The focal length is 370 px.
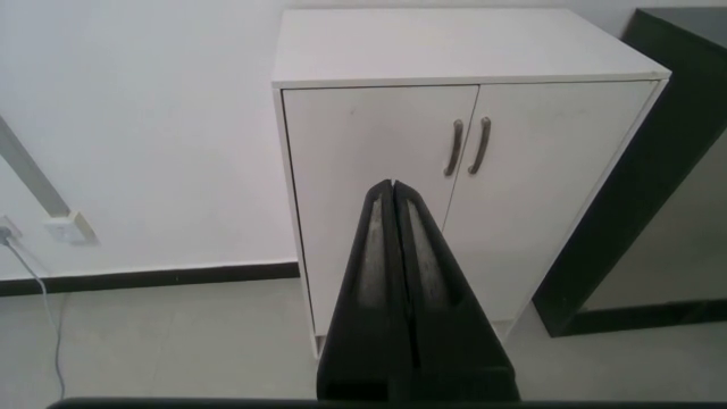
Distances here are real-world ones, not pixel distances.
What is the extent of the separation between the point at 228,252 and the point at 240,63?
0.637 m

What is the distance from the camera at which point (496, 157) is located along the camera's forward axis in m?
0.623

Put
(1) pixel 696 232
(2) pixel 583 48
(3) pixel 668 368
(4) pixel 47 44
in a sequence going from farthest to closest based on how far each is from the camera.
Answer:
(3) pixel 668 368, (1) pixel 696 232, (4) pixel 47 44, (2) pixel 583 48

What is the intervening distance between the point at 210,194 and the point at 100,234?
376mm

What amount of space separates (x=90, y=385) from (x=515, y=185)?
4.123 ft

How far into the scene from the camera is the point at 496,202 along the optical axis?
2.305 feet

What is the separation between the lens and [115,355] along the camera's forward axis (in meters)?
1.119

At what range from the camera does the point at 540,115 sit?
574 mm

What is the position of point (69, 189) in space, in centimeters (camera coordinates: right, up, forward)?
(-75.8, 5.1, 96.1)

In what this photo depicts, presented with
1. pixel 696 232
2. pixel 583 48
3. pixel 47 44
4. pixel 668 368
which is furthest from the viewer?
pixel 668 368

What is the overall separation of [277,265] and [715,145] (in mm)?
1134

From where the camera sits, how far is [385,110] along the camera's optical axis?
1.748 feet

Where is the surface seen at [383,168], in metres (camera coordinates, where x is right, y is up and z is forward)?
(0.037, 0.066, 0.608)

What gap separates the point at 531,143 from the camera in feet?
2.000

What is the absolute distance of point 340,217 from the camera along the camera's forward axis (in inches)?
26.61

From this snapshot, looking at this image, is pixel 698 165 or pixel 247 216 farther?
pixel 247 216

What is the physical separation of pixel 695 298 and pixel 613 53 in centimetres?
95.0

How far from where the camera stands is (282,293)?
49.95 inches

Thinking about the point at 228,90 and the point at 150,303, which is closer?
the point at 228,90

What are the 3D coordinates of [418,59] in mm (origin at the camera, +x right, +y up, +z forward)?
(86, 220, 544)

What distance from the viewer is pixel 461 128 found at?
1.859 feet

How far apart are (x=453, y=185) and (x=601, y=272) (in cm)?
57.2

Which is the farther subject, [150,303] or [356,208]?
[150,303]
